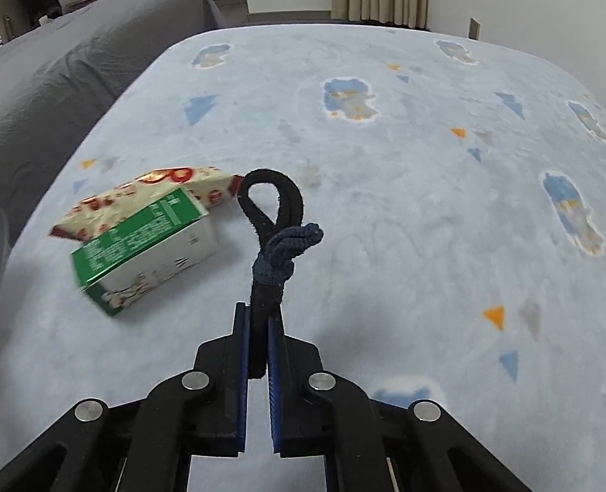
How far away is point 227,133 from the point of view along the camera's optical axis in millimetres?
271

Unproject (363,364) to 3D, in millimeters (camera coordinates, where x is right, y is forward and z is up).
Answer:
(31, 159, -58)

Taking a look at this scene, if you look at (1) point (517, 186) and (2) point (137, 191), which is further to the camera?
(1) point (517, 186)

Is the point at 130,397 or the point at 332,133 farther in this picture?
the point at 332,133

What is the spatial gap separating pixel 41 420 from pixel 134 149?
9.23 inches

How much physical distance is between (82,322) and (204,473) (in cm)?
11.6

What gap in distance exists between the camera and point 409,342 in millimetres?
164

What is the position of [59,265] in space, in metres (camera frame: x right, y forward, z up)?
(-0.172, 0.194, -0.015)

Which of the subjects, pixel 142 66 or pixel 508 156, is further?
pixel 142 66

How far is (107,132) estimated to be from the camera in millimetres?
289

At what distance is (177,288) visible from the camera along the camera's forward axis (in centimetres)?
18.5

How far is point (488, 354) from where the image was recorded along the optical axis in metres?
0.157

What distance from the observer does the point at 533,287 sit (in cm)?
17.8

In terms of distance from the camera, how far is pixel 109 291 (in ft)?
0.520

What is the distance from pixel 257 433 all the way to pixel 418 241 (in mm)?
142

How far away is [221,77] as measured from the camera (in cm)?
33.9

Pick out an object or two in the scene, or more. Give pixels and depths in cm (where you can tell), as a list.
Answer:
- snack wrapper (143, 188): 18.4 cm
- green carton (143, 248): 15.8 cm
- dark tie (275, 237)
- blue bed (417, 138): 26.2 cm

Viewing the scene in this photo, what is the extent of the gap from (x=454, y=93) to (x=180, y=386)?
364 millimetres
